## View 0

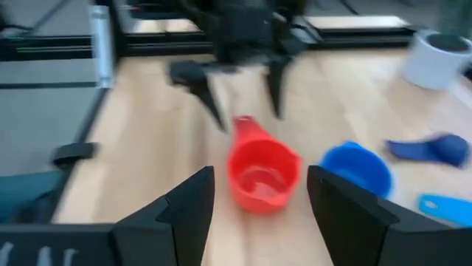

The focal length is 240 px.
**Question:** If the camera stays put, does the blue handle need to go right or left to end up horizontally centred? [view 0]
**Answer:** left

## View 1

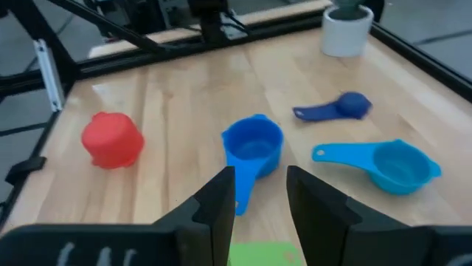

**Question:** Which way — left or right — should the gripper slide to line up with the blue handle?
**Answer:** right

